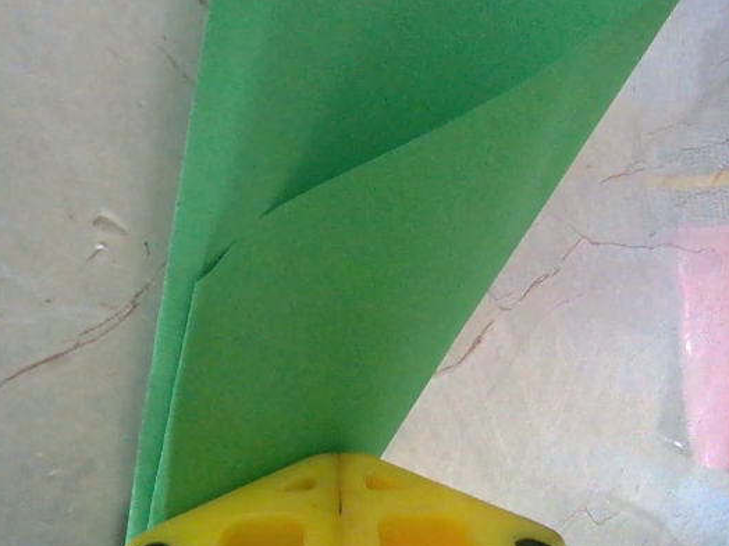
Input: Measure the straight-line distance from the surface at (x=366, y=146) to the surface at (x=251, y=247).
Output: Roughly 1.0in.
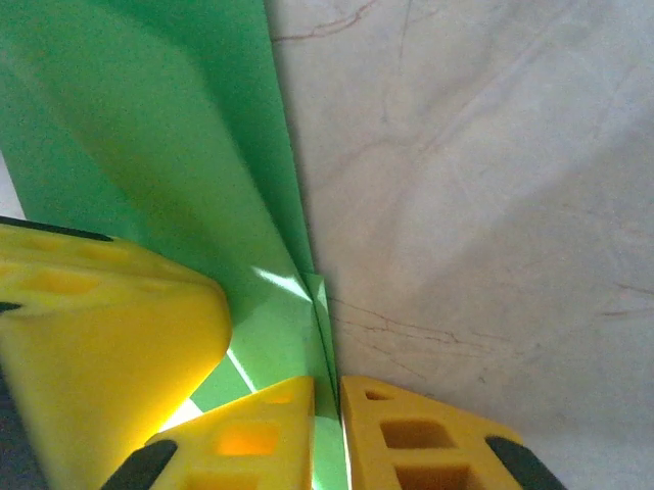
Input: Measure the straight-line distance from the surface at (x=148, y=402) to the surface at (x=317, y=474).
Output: Roughly 2.2in.
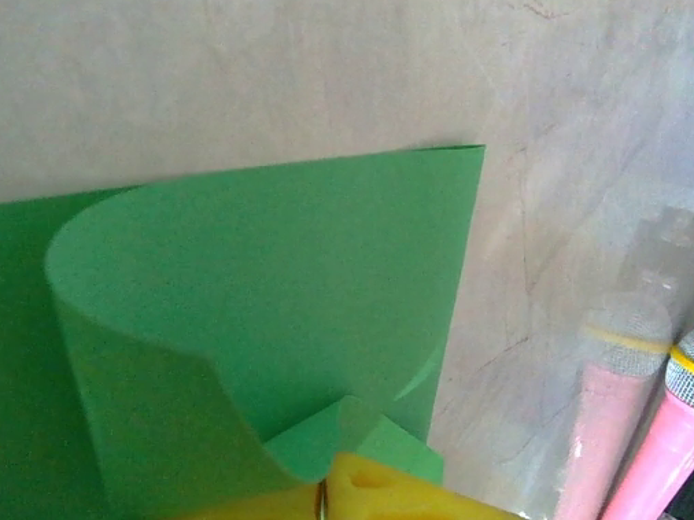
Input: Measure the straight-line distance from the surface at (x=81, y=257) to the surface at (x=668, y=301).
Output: Roughly 11.6in.
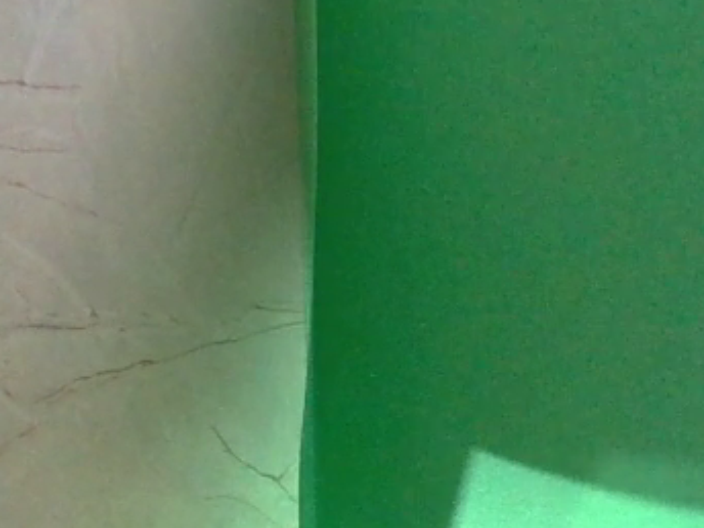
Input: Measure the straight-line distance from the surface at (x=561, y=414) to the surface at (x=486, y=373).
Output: Roughly 0.5in.
